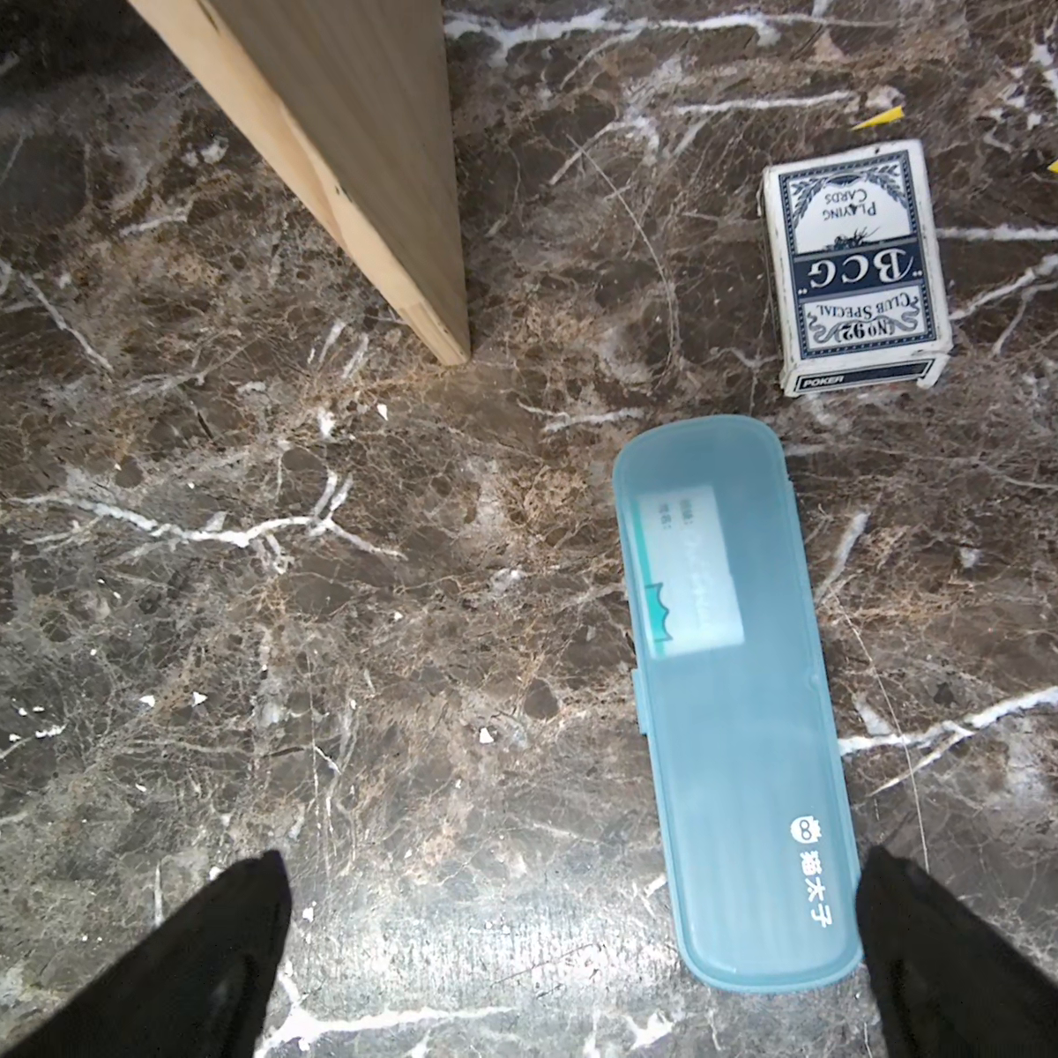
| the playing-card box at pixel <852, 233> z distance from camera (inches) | 10 |
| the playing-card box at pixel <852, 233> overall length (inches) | 4 |
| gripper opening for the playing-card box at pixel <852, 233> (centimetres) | 7 |
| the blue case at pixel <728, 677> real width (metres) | 0.08 |
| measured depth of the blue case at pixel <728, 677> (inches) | 10 |
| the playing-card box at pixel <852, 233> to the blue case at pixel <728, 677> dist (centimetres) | 19 |
